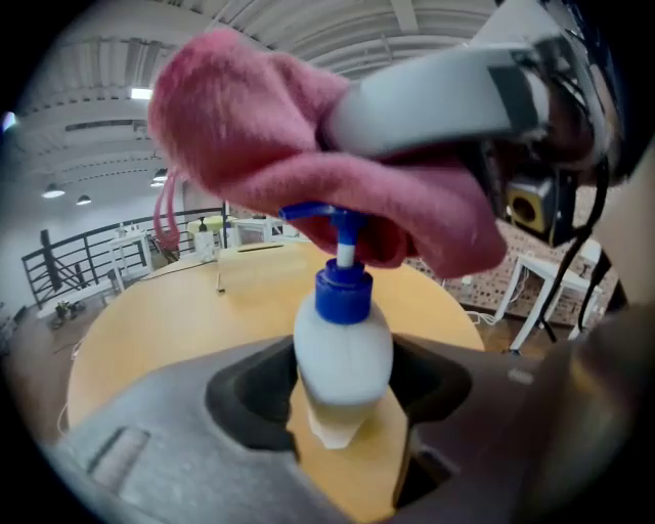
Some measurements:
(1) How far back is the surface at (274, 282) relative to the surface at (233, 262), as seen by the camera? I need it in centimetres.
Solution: ~5.8 centimeters
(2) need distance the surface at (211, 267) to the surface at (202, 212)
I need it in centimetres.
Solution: ~320.9 centimeters
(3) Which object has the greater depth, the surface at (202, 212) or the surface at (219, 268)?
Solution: the surface at (202, 212)
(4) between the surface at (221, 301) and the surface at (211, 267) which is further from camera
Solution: the surface at (211, 267)
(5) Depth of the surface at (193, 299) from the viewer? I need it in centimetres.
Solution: ~28.3 centimeters
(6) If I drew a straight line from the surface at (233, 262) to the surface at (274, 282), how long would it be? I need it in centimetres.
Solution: ~11.5 centimeters
